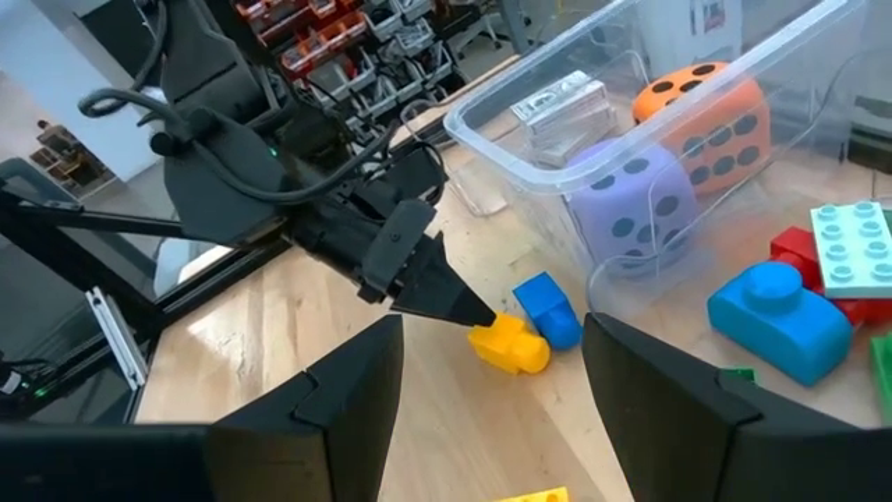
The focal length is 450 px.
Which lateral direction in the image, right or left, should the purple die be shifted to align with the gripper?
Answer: left
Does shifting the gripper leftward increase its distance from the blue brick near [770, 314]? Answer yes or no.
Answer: yes
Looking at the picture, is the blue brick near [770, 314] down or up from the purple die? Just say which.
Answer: down
